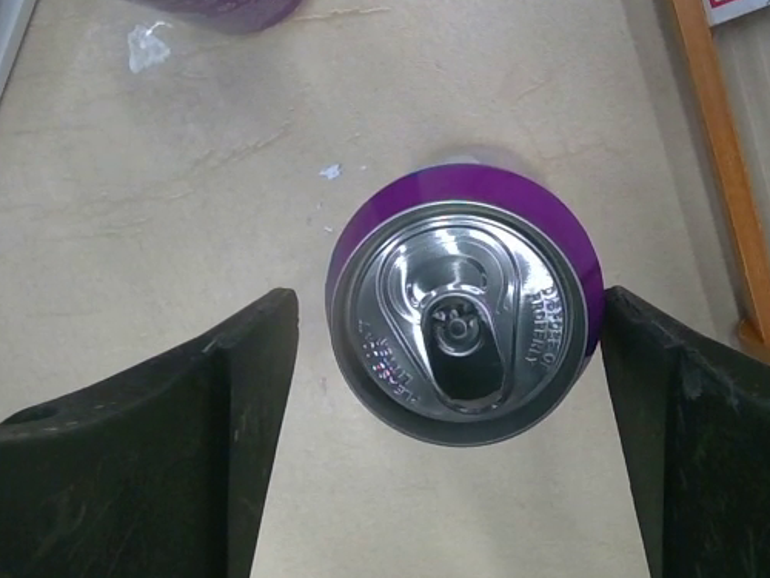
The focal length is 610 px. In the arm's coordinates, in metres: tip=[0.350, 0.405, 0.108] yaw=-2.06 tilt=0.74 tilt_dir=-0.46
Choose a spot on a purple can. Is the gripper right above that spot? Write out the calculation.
Purple can: at (464, 284)
Going straight down, the gripper lands at: (447, 298)
Offset right in the picture ≈ 0.004 m
Offset up in the picture ≈ 0.009 m
Picture right, in the arm's axes = (cos(yaw), sin(yaw)) = (cos(-2.06), sin(-2.06)) = (-0.470, -0.883)
Picture up, in the arm's axes = (-sin(yaw), cos(yaw)) = (0.883, -0.470)
Move = offset right * picture right + offset up * picture up = 0.004 * (-0.470, -0.883) + 0.009 * (0.883, -0.470) = (0.006, -0.008) m
New position = tip + move = (0.350, 0.405) + (0.006, -0.008) = (0.356, 0.397) m
Length of the move = sqrt(0.006^2 + (-0.008)^2) = 0.010 m
Lined up (within 0.02 m)? 0.010 < 0.02, so yes
